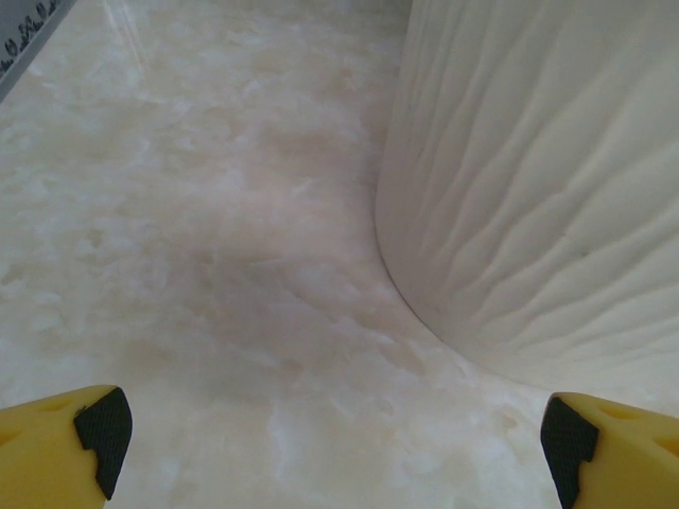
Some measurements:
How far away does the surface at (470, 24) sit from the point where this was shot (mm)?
125
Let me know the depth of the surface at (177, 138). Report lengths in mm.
302
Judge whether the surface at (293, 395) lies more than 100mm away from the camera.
yep
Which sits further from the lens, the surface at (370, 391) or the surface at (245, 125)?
surface at (245, 125)
